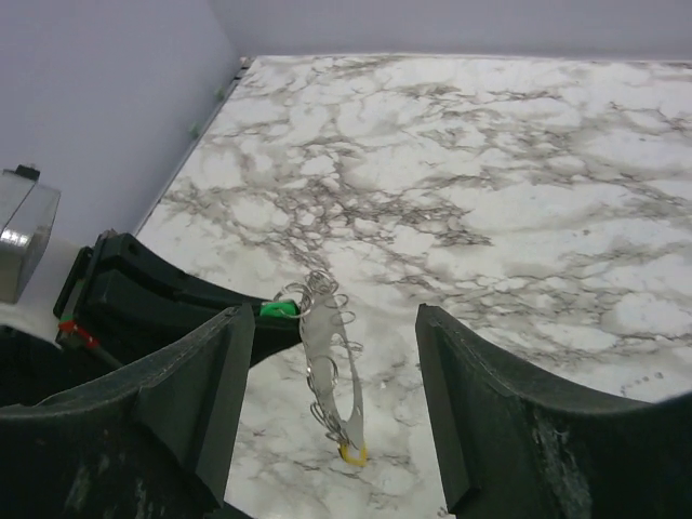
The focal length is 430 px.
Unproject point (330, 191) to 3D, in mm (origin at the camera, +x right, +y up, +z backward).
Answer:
(-28, 104, -623)

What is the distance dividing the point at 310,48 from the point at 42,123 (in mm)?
470

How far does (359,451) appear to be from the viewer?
42.9 centimetres

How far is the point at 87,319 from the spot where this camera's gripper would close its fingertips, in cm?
13.2

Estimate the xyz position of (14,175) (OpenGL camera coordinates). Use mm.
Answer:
(-144, 37, -180)

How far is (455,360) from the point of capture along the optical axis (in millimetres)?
97

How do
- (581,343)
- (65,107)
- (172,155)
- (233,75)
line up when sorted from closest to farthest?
(581,343)
(65,107)
(172,155)
(233,75)

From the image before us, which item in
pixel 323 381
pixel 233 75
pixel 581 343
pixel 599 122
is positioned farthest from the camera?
pixel 233 75

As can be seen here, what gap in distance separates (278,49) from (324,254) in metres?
0.50

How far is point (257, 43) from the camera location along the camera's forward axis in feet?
2.78

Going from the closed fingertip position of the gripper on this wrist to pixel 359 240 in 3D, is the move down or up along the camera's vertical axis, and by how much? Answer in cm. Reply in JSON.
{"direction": "up", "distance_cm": 4.9}

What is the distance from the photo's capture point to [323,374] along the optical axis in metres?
0.26

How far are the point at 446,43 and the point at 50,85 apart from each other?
0.60 meters

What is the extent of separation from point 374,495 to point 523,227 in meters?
0.34

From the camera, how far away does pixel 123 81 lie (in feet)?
2.26

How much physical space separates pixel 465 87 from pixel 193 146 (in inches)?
19.32

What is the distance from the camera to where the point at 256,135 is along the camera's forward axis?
2.408 feet

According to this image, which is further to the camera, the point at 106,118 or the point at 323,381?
the point at 106,118

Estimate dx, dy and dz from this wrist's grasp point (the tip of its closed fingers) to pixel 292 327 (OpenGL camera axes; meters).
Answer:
(-0.029, -0.020, -0.112)

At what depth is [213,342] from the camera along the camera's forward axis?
4.38 inches

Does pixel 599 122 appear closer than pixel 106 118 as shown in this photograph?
Yes

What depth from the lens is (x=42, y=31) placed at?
1.894 feet

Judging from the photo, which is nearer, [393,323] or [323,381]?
[323,381]

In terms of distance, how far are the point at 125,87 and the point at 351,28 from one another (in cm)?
39.4

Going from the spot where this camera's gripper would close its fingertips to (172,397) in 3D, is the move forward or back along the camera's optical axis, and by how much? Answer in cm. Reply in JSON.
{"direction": "back", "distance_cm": 6.3}

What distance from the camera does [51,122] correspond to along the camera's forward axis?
609mm

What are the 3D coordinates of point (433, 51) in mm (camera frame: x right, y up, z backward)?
(141, 355, -708)
